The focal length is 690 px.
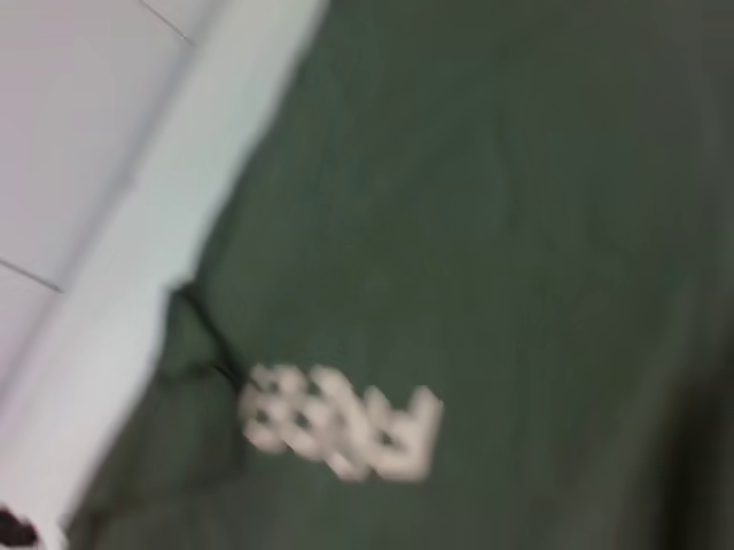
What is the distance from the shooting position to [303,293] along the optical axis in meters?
0.497

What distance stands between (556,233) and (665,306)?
80 millimetres

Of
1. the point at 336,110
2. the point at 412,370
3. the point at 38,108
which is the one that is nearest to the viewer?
the point at 412,370

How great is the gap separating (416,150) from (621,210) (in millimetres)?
180

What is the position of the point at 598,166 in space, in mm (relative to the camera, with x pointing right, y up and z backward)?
(120, 60, -375)

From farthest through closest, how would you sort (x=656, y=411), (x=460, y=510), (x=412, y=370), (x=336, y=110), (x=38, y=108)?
(x=38, y=108) > (x=336, y=110) > (x=412, y=370) > (x=460, y=510) > (x=656, y=411)

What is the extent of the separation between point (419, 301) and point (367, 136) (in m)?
0.186

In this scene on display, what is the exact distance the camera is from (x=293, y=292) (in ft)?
1.663

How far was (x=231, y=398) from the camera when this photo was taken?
0.490m

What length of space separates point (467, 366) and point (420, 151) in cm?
18.5

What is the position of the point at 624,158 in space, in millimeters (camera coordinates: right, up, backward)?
(131, 63, -367)

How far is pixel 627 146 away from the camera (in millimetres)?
369

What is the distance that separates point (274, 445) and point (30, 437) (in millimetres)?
385

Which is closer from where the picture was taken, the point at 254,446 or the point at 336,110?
the point at 254,446

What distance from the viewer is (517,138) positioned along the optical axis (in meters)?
0.430

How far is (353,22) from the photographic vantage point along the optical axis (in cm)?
67.3

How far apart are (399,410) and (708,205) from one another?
185mm

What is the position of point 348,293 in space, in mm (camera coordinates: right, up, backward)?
(-17, -11, -463)

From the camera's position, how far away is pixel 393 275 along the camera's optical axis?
0.441 metres

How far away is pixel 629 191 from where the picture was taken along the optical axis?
0.353m

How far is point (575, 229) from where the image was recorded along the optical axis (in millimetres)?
364

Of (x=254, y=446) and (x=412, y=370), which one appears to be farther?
(x=254, y=446)

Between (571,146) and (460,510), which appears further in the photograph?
(571,146)
